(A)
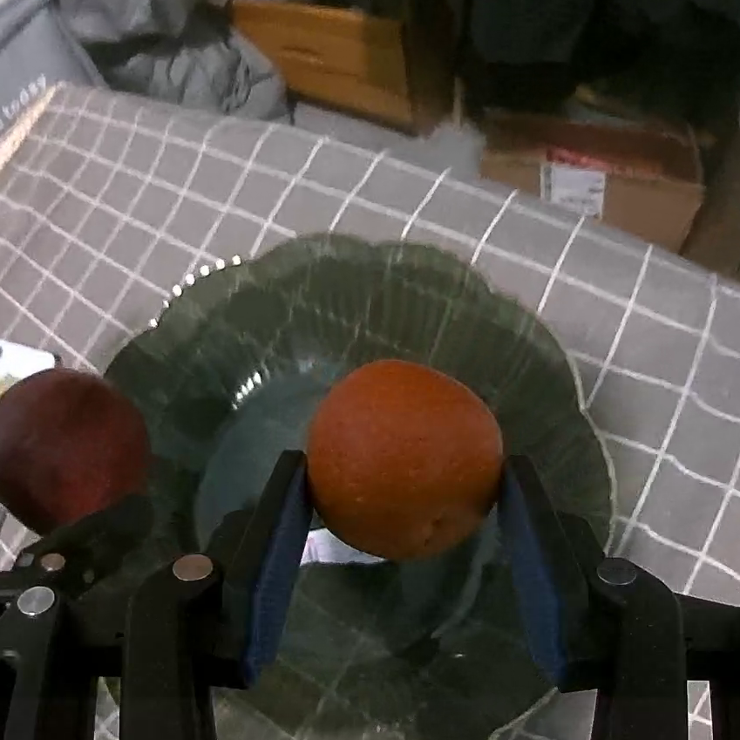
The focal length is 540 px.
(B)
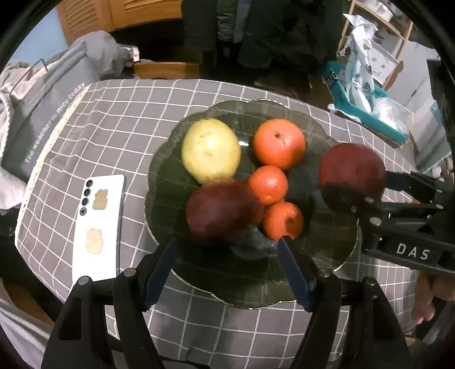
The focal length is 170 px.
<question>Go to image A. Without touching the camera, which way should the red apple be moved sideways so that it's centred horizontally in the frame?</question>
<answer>Right.</answer>
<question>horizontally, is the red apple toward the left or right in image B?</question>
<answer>Right.</answer>
